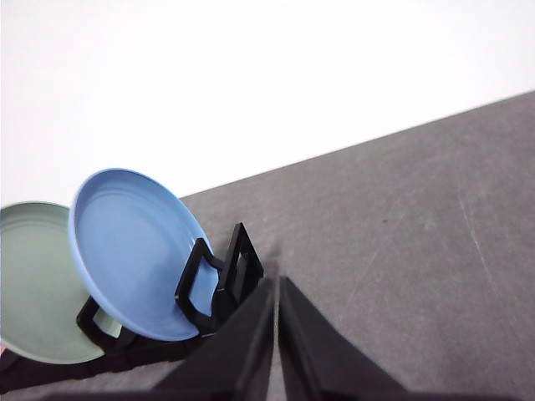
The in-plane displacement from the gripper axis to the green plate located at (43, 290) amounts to 25.6 centimeters to the left and 17.4 centimeters down.
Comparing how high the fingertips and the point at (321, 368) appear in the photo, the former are higher.
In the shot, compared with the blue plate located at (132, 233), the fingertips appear lower.
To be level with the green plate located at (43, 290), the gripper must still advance 25.1 centimeters.
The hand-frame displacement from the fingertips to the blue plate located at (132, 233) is 15.7 centimeters to the left, 11.4 centimeters down and 27.2 centimeters forward.
